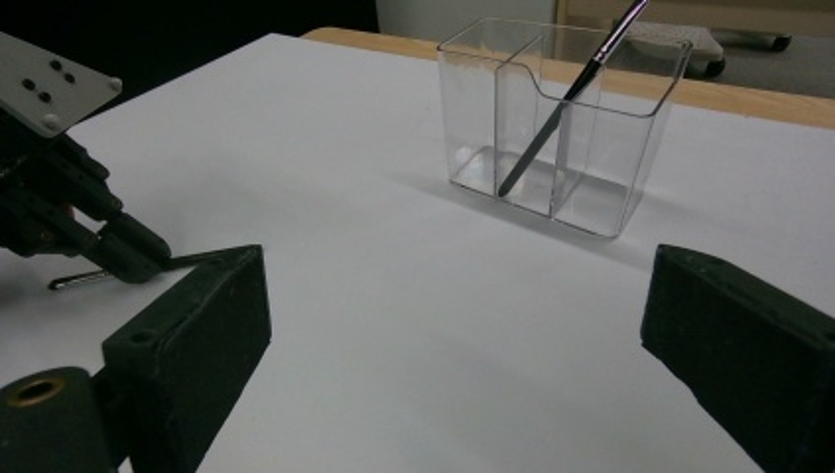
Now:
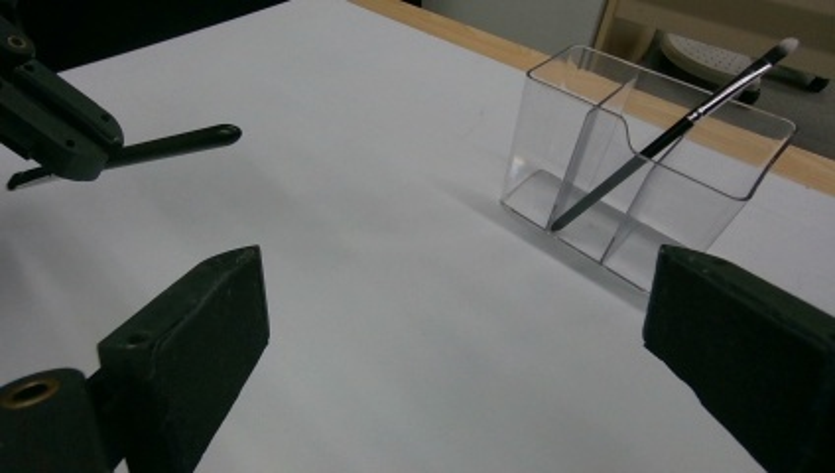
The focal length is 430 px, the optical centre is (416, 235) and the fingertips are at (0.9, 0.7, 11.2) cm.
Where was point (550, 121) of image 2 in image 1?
[468, 88]
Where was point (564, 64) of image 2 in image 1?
[473, 34]
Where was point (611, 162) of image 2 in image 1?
[532, 116]
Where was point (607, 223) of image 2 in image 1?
[546, 177]
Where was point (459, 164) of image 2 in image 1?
[408, 156]
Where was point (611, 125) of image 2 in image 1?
[520, 76]
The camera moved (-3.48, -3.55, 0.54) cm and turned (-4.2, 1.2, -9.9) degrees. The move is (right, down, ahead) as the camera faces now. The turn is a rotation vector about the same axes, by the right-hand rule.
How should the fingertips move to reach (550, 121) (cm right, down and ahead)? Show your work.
In image 1: (468, 88)
Lens distortion: small
With the camera's turn undone = (468, 88) rotated by (4.2, -1.2, 9.9) degrees = (488, 63)
Shift in x = 488 - 550 = -62 px
Pixels from centre = 488 - 416 = 72 px
Depth = (focal length * move right - pixels from centre * move ahead) / shift = (430 * (-3.48) - 72 * 0.54) / (-62) = (-1496.4 - 38.88) / (-62) = -1535.28 / (-62) = 24.8 cm
Right of the camera = (x - centre x) * depth / focal length = (550 - 416) * 24.8 / 430 = 7.7 cm
Down from the camera = (y - centre y) * depth / focal length = (121 - 235) * 24.8 / 430 = -6.6 cm
From the fingertips = (right, down, depth) - fingertips = (7.7, -6.6, 24.8) - (0.9, 0.7, 11.2) = (6.8, -7.3, 13.6) cm
If I closed now, would that point be between the fingertips? no
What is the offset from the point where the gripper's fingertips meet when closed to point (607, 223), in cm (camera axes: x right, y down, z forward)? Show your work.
In image 1: (546, 177)
Lens distortion: small
With the camera's turn undone = (546, 177) rotated by (4.2, -1.2, 9.9) degrees = (548, 168)
Shift in x = 548 - 607 = -59 px
Pixels from centre = 548 - 416 = 132 px
Depth = (focal length * move right - pixels from centre * move ahead) / shift = (430 * (-3.48) - 132 * 0.54) / (-59) = (-1496.4 - 71.28) / (-59) = -1567.68 / (-59) = 26.6 cm
Right of the camera = (x - centre x) * depth / focal length = (607 - 416) * 26.6 / 430 = 11.8 cm
Down from the camera = (y - centre y) * depth / focal length = (223 - 235) * 26.6 / 430 = -0.7 cm
From the fingertips = (right, down, depth) - fingertips = (11.8, -0.7, 26.6) - (0.9, 0.7, 11.2) = (10.9, -1.4, 15.4) cm
If I closed now, would that point be between the fingertips? no
